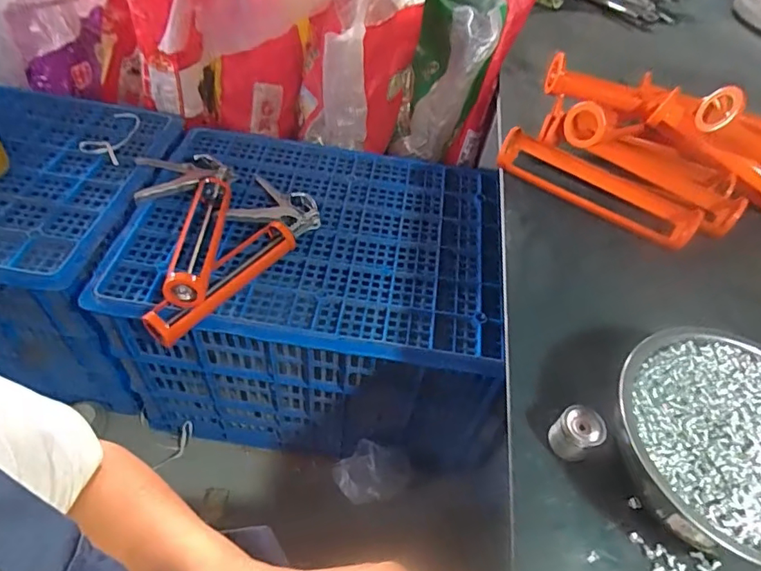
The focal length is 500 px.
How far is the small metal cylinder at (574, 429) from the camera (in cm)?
41.3
